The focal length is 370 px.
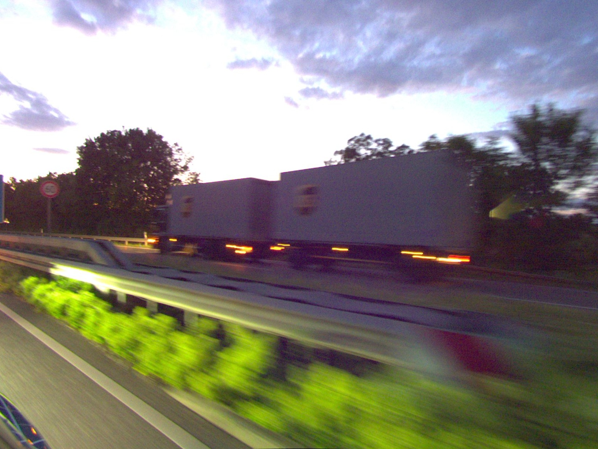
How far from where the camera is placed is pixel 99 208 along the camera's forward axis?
150ft

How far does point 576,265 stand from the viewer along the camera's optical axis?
1429 cm

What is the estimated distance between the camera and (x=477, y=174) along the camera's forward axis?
36.0ft

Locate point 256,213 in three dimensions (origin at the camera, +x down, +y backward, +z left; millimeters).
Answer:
(-473, -16617, 1901)

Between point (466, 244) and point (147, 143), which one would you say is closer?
point (466, 244)

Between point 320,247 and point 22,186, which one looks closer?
point 320,247

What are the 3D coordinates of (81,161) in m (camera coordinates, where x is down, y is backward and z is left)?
(-6.73, -41.58, 24.08)

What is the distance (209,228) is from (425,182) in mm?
11619

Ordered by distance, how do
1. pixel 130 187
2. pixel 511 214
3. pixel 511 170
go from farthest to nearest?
pixel 130 187, pixel 511 214, pixel 511 170

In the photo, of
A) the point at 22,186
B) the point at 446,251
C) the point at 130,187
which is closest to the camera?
the point at 446,251

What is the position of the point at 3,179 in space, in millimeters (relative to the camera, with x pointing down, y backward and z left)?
(-3052, -25938, 20403)

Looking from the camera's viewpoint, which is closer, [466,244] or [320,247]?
[466,244]

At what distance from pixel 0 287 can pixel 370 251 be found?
10.2 meters

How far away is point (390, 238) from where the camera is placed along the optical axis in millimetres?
11783

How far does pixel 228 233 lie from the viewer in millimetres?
17883

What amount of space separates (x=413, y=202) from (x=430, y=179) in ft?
2.75

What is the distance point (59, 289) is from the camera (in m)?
6.62

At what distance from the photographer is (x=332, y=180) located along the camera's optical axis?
44.7ft

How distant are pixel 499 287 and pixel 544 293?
1181mm

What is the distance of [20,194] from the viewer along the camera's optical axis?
210 feet

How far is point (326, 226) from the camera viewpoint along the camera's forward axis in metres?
13.7

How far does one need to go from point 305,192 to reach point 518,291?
25.7 ft

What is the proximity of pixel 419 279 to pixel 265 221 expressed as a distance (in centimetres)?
713
